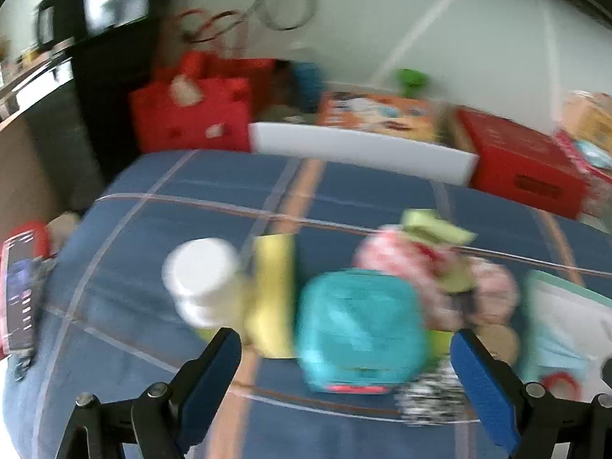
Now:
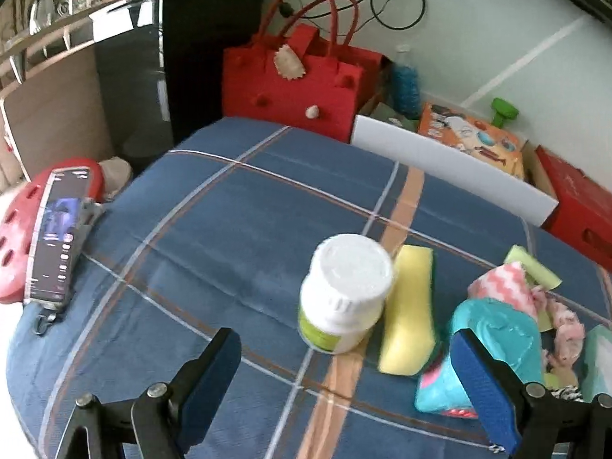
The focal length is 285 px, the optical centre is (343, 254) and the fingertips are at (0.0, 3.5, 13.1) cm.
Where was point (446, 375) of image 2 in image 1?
[312, 352]
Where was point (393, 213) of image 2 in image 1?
[288, 208]
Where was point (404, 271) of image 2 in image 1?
[263, 260]
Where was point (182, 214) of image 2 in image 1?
[108, 254]
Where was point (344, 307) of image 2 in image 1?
[197, 302]
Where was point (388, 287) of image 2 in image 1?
[228, 277]
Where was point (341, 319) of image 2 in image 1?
[206, 313]
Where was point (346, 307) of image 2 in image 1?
[198, 302]
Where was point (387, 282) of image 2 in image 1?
[224, 273]
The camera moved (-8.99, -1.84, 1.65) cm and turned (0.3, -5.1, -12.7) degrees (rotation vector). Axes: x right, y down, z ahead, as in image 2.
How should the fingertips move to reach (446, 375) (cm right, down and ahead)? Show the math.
Same point in image 1: (312, 352)
Lens distortion: too large to triangulate
Estimated depth ≈ 16.9 cm
Right of the camera ≈ 6.8 cm
Down from the camera ≈ 8.1 cm
From the fingertips = (right, down, depth) - fingertips = (6.8, 8.1, 16.9) - (0.0, 3.5, 13.1) = (6.8, 4.6, 3.8) cm
Between the fingers? no
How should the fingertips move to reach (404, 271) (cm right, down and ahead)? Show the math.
Same point in image 1: (263, 260)
Lens distortion: small
With the camera's turn undone = (263, 260) rotated by (-0.3, 5.1, 12.7) degrees = (290, 247)
Shift in x = 290 - 404 = -114 px
Pixels from centre = 290 - 343 = -53 px
Depth = (focal length * move right - pixels from centre * move ahead) / shift = (285 * (-8.99) - (-53) * 1.65) / (-114) = (-2562.15 - (-87.45)) / (-114) = -2474.7 / (-114) = 21.7 cm
Right of the camera ≈ 4.8 cm
Down from the camera ≈ 1.3 cm
From the fingertips = (right, down, depth) - fingertips = (4.8, 1.3, 21.7) - (0.0, 3.5, 13.1) = (4.8, -2.2, 8.6) cm
Between the fingers? no
